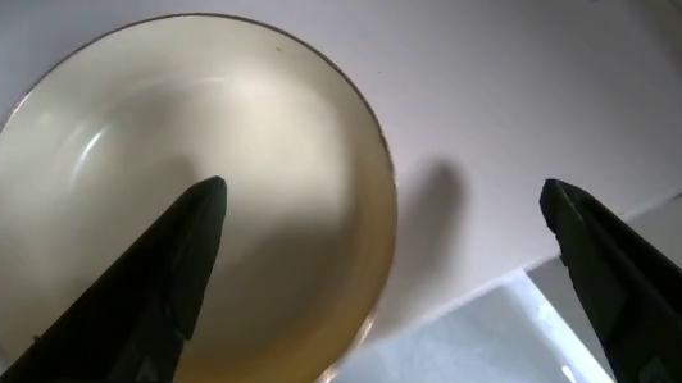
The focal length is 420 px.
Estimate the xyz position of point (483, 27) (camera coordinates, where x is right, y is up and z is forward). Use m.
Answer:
(0.075, 0.086, 0.219)

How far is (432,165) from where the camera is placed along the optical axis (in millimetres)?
207

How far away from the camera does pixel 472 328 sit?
0.54m

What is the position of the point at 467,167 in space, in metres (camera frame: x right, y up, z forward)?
(0.063, 0.012, 0.206)

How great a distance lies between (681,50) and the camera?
19.0 cm

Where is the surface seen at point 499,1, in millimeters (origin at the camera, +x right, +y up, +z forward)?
(84, 101, 221)

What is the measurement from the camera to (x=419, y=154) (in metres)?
0.21

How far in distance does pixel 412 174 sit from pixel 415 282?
2.06 inches

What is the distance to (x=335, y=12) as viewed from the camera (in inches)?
8.86

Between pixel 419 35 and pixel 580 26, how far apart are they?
81 mm

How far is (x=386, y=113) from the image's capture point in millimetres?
213

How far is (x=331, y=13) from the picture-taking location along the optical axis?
225 mm

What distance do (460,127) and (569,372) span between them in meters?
0.48

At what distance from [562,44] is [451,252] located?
12.2cm

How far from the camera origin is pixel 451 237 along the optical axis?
19.9 centimetres

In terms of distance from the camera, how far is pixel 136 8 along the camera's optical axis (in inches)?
9.14

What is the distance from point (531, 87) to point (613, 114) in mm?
41

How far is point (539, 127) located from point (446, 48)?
0.06 metres
